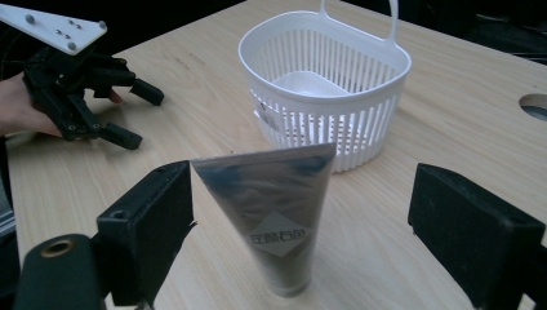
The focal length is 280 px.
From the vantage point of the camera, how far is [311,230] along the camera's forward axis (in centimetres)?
15.2

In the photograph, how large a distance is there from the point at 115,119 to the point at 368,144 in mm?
329

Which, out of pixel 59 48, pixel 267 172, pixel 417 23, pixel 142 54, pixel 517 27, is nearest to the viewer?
pixel 267 172

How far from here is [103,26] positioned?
0.970 feet

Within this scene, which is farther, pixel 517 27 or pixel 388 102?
pixel 517 27

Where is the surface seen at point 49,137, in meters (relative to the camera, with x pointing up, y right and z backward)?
(0.023, -0.297, -0.370)

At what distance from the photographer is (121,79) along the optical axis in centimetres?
35.4

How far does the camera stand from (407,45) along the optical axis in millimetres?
419

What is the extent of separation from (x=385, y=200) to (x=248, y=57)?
191mm

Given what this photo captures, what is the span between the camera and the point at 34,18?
256 mm

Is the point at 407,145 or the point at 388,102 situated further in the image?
the point at 407,145

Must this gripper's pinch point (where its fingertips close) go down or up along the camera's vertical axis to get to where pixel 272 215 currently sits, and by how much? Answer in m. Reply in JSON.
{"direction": "down", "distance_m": 0.023}

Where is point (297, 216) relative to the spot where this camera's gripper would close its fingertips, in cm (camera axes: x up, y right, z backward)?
(-2.4, 0.3, -2.6)

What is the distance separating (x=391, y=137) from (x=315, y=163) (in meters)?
0.22

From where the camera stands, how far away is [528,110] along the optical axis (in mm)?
327

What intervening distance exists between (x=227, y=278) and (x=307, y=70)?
0.25 m

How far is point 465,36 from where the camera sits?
1.58m

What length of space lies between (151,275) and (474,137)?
1.087 feet

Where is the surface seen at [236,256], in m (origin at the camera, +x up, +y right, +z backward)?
(-0.086, -0.031, -0.238)

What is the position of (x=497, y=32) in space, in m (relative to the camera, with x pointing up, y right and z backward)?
(0.685, 1.262, -1.566)

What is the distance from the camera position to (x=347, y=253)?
0.749ft

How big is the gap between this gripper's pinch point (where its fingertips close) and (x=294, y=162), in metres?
0.008

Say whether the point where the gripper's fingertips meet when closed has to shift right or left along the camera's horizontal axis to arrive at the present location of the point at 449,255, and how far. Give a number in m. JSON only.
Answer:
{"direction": "right", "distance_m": 0.042}

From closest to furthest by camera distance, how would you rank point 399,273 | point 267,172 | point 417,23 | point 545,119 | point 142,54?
point 267,172, point 399,273, point 545,119, point 142,54, point 417,23

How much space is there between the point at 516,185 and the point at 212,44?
0.46 metres

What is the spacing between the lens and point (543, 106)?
1.077 feet

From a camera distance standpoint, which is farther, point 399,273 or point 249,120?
point 249,120
